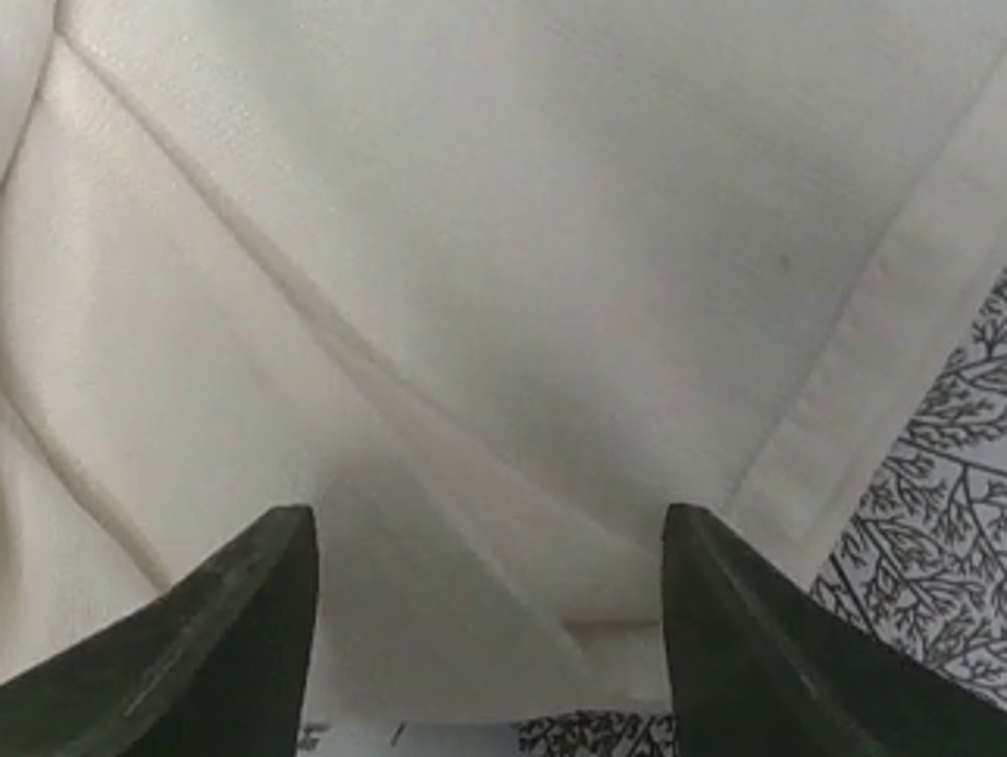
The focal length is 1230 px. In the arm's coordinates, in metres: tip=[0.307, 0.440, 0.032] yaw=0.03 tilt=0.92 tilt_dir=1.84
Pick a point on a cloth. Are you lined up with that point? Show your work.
Cloth: pixel (473, 86)
Where the gripper would land if lowered straight down: (514, 527)
Offset right in the image ≈ -0.005 m
Offset up in the image ≈ 0.057 m
Image right, in the arm's axes = (cos(yaw), sin(yaw)) = (cos(0.03), sin(0.03)) = (1.000, 0.030)
Image up, in the arm's axes = (-sin(yaw), cos(yaw)) = (-0.030, 1.000)
Move = offset right · image right + offset up · image up = -0.005 · (1.000, 0.030) + 0.057 · (-0.030, 1.000) = (-0.007, 0.057) m
New position = tip + move = (0.307, 0.440) + (-0.007, 0.057) = (0.300, 0.497) m
Length of the move = √((-0.007)² + 0.057²) = 0.057 m
Lined up (within 0.02 m)? 0.057 ≥ 0.02, so no
